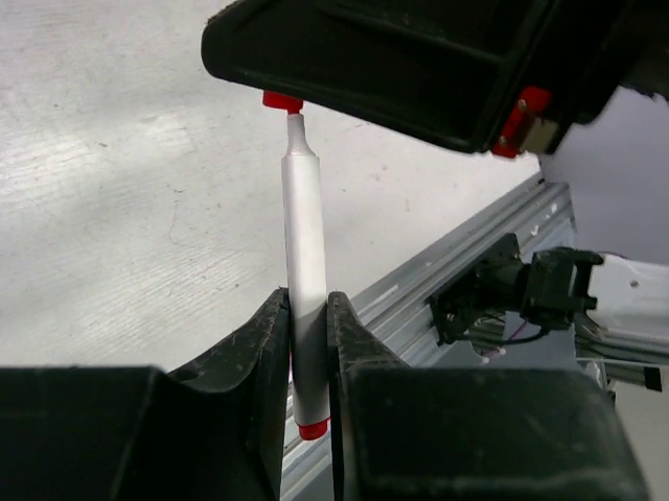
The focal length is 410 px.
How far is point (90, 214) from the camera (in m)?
0.272
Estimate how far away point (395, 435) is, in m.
0.031
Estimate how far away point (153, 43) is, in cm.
29.3
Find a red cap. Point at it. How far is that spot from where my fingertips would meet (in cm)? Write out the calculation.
Where the fingertips would meet: at (311, 300), depth ≈ 14.9 cm
Red cap: at (273, 99), depth ≈ 12.5 cm
Ahead = object depth − fingertip depth = 12.5 − 14.9 = -2.4 cm
Right of the fingertips ≈ -1.1 cm
Down from the fingertips ≈ -6.4 cm
Total distance = √(ahead² + right² + down²) = √((-2.4)² + (-1.1)² + (-6.4)²) = 6.9 cm
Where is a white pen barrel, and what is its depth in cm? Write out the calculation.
Location: (300, 169)
Edges: (288, 276), (325, 275)
Apparent size = √((325 − 288)² + (276 − 275)²) = 37 px
Actual size ≈ 1.2 cm
Depth = focal length × actual size ÷ apparent size = 410 × 1.2 ÷ 37 = 13.3 cm
